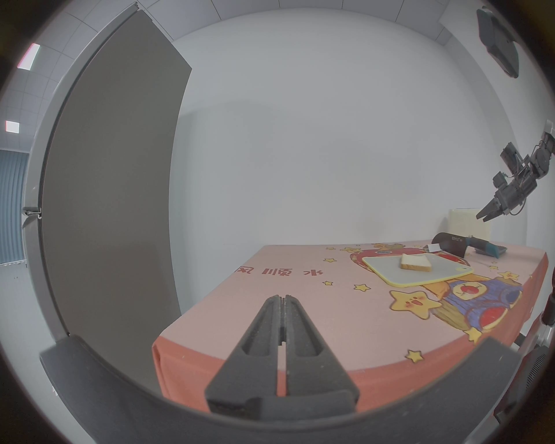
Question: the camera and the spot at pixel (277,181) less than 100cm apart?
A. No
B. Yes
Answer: B

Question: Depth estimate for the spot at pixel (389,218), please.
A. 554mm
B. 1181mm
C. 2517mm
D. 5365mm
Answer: A

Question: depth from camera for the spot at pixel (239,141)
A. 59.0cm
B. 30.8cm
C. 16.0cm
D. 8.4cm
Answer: A

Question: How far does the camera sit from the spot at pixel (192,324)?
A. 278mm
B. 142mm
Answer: B

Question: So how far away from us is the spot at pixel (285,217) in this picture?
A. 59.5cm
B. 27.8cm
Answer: A

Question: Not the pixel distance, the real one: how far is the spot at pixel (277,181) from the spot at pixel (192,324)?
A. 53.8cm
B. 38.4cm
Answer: A

